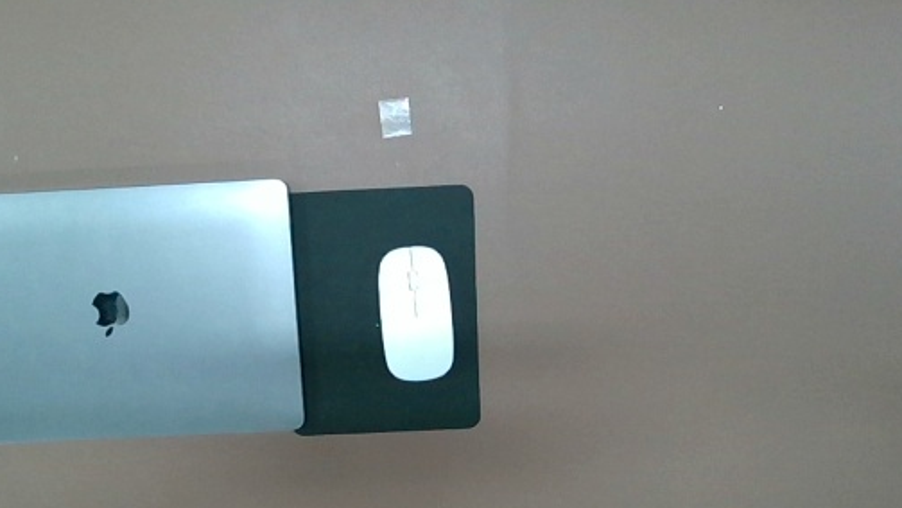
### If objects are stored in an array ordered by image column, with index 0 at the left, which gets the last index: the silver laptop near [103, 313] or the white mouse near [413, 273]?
the white mouse

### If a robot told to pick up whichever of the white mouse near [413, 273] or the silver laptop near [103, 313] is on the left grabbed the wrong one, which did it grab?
the white mouse

